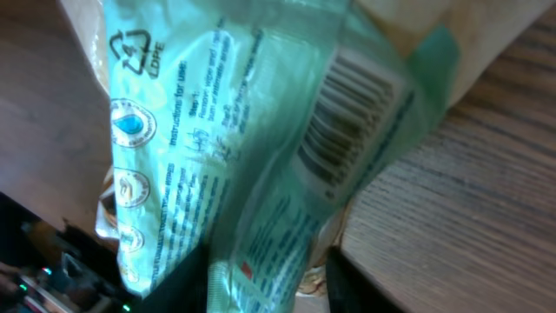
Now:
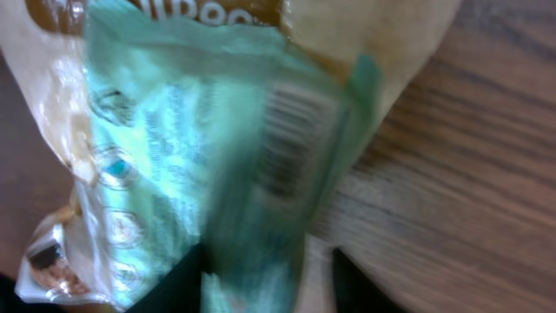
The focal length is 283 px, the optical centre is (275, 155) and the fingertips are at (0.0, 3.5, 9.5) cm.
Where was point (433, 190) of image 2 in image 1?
[521, 155]
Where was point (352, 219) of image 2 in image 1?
[414, 188]
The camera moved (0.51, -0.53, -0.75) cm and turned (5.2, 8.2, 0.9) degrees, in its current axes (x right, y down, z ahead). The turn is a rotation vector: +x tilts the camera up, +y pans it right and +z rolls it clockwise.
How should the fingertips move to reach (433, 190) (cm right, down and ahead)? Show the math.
Same point in image 1: (521, 155)
Lens distortion: small
Without the rotation = (521, 155) rotated by (-5.2, -8.2, -0.9) degrees = (458, 176)
Parallax in x = 458 - 433 = 25 px
Pixels from centre = 458 - 275 = 183 px
Depth = (focal length * move right - pixels from centre * move ahead) / parallax = (283 * 0.51 - 183 * (-0.75)) / 25 = (144.33 - (-137.25)) / 25 = 281.58 / 25 = 11.3 cm
Right of the camera = (x - centre x) * depth / focal length = (433 - 275) * 11.3 / 283 = 6.3 cm
Down from the camera = (y - centre y) * depth / focal length = (190 - 155) * 11.3 / 283 = 1.4 cm
From the fingertips = (right, down, depth) - fingertips = (6.3, 1.4, 11.3) - (0.0, 3.5, 9.5) = (6.3, -2.1, 1.8) cm
Would closing now pinch that exact spot? no
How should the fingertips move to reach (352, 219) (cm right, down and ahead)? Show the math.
Same point in image 1: (414, 188)
Lens distortion: small
Without the rotation = (414, 188) rotated by (-5.2, -8.2, -0.9) degrees = (369, 210)
Parallax in x = 369 - 352 = 17 px
Pixels from centre = 369 - 275 = 94 px
Depth = (focal length * move right - pixels from centre * move ahead) / parallax = (283 * 0.51 - 94 * (-0.75)) / 17 = (144.33 - (-70.5)) / 17 = 214.83 / 17 = 12.6 cm
Right of the camera = (x - centre x) * depth / focal length = (352 - 275) * 12.6 / 283 = 3.4 cm
Down from the camera = (y - centre y) * depth / focal length = (219 - 155) * 12.6 / 283 = 2.8 cm
From the fingertips = (right, down, depth) - fingertips = (3.4, 2.8, 12.6) - (0.0, 3.5, 9.5) = (3.4, -0.7, 3.1) cm
Would closing now pinch that exact spot? no
